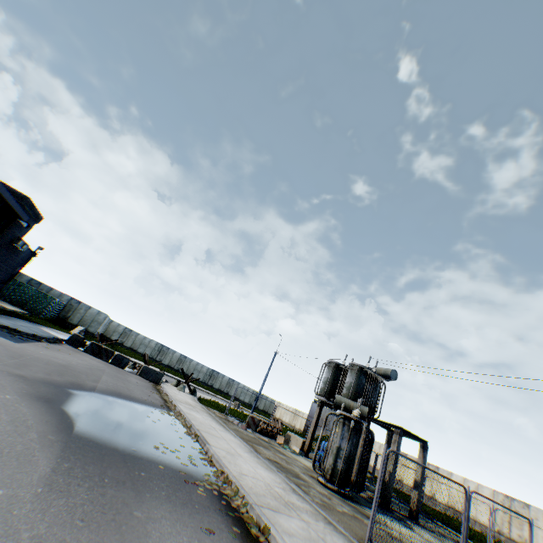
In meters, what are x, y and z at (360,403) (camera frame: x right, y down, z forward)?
(4.37, 6.50, 13.38)

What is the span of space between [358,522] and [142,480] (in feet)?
23.2

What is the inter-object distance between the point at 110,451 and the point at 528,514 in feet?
108

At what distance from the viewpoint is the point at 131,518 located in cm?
375

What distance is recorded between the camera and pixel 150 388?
56.4 ft

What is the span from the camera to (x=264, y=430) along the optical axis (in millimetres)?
18953

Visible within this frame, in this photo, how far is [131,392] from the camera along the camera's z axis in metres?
12.9

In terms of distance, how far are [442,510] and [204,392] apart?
29.6 meters

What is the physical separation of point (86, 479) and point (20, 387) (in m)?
4.20

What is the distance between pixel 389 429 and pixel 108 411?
52.1ft

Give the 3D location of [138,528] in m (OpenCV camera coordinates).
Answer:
(-1.77, 3.43, 3.62)

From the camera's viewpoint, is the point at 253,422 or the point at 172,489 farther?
the point at 253,422

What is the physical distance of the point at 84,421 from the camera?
6453 mm

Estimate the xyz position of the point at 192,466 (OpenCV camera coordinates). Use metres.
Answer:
(-2.01, 4.94, 6.89)

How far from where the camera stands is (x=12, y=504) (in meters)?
3.02

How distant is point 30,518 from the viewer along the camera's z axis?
294 cm

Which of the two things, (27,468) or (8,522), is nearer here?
(8,522)

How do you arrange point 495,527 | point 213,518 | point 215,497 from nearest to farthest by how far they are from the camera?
point 213,518
point 215,497
point 495,527

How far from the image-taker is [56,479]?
381cm

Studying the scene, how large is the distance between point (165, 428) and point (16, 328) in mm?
10534

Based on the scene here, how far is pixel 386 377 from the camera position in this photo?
1950 centimetres

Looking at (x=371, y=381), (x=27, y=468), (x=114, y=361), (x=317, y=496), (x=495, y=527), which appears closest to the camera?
(x=27, y=468)

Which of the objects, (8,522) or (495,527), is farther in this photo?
(495,527)
